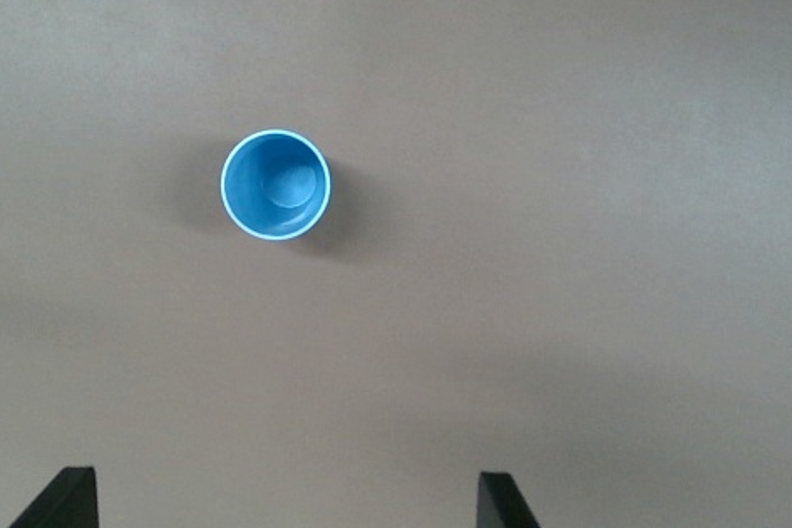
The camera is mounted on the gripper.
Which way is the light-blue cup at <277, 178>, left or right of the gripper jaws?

Left

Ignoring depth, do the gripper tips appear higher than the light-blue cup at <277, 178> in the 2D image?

No

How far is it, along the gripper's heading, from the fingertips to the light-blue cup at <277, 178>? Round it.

42 centimetres

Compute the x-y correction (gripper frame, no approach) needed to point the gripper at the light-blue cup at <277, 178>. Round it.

Left 4 centimetres, up 7 centimetres

